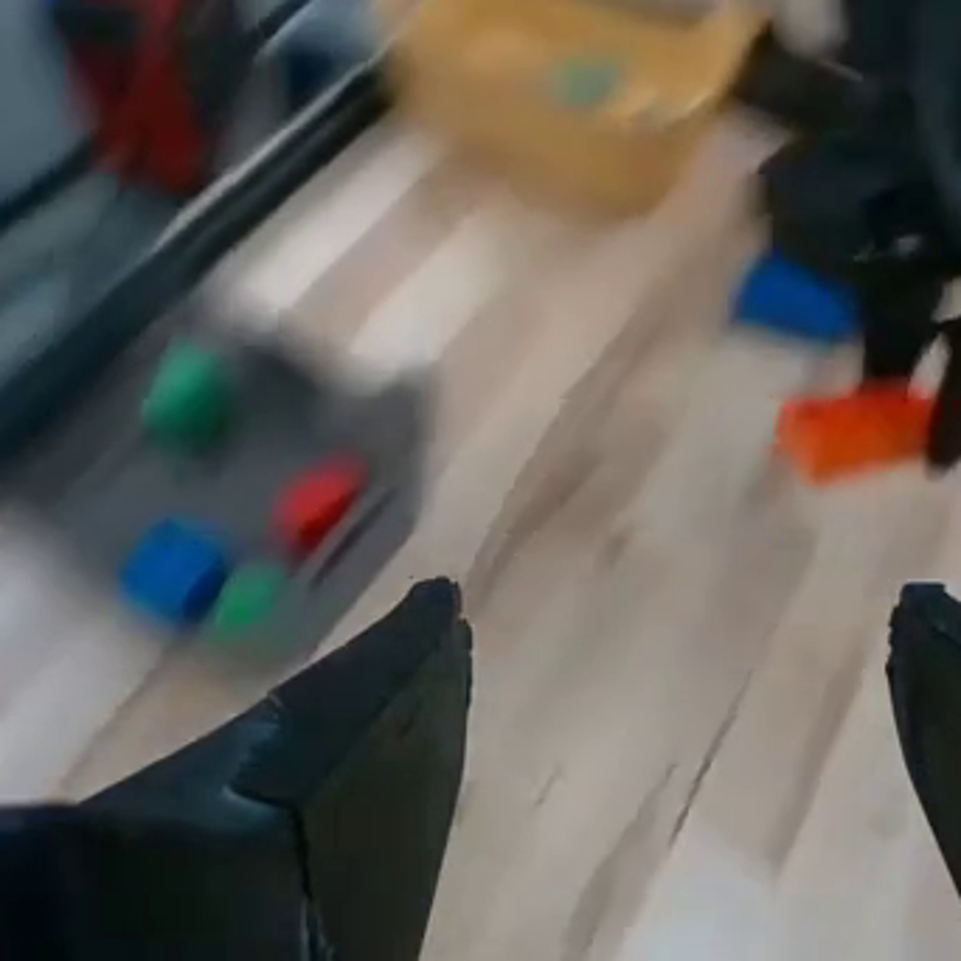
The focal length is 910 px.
Is the red cube at x=316, y=501's center x pixel coordinate less than the orange block at x=858, y=431's? yes
Leave the leftmost of the two items and take the other. Which one gets taken, the red cube at x=316, y=501 or the orange block at x=858, y=431? the orange block
If one sentence says the small green cube at x=189, y=389 is not left of centre and another says the small green cube at x=189, y=389 is not right of centre, which sentence is correct, the second or the first? the second
